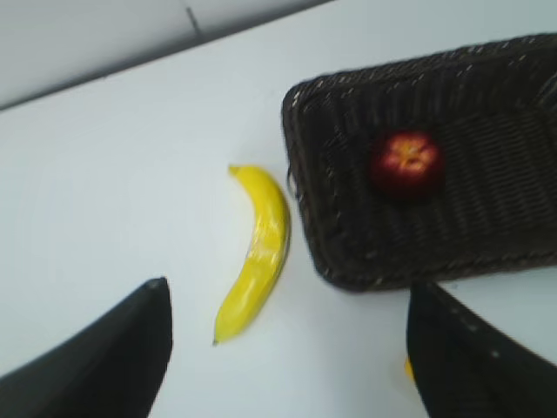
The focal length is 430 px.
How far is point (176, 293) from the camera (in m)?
0.476
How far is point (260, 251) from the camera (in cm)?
45.9
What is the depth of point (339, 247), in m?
0.417
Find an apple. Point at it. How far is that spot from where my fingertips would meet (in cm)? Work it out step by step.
Where the fingertips would meet: at (286, 307), depth ≈ 12.0 cm
Apple: at (406, 169), depth ≈ 44.8 cm
Forward = object depth − fingertip depth = 44.8 − 12.0 = 32.8 cm
Right of the fingertips ≈ 13.2 cm
Down from the fingertips ≈ -5.8 cm
Total distance = √(forward² + right² + down²) = √(32.8² + 13.2² + (-5.8)²) = 35.8 cm
